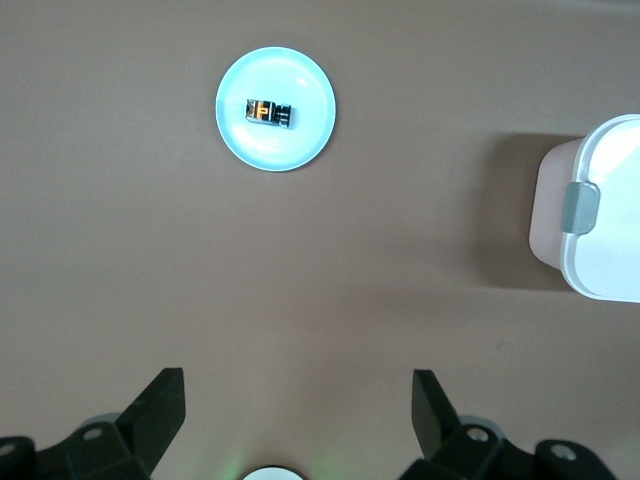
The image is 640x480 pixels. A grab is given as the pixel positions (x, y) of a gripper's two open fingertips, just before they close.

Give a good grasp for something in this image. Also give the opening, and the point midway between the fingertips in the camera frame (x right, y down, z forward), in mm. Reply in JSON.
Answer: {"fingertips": [[268, 95], [280, 136]], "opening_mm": 64, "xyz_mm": [-76, -201, 606]}

